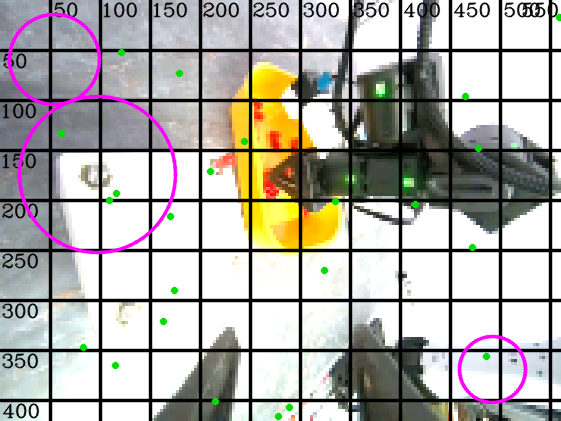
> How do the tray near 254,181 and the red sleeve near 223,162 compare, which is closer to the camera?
red sleeve
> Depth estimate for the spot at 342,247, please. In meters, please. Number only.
0.495
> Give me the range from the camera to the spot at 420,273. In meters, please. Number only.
0.669
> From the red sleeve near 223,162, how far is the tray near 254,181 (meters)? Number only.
0.104
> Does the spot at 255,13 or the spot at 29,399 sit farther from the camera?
spot at 255,13
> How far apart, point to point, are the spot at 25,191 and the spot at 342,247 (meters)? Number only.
0.457
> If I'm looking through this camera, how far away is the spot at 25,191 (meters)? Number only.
0.202
